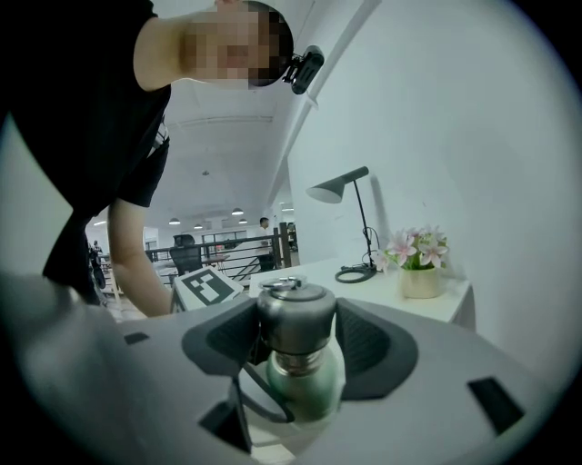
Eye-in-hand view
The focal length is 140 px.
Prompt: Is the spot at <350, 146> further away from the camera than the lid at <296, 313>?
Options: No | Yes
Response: Yes

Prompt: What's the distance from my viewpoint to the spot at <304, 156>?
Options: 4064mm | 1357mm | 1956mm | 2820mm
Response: 1357mm

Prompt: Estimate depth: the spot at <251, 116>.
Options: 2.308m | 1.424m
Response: 2.308m

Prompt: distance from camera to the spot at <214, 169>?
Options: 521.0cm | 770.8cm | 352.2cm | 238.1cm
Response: 352.2cm

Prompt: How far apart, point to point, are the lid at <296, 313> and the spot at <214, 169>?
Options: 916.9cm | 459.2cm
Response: 459.2cm

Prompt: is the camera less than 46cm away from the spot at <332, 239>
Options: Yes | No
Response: No

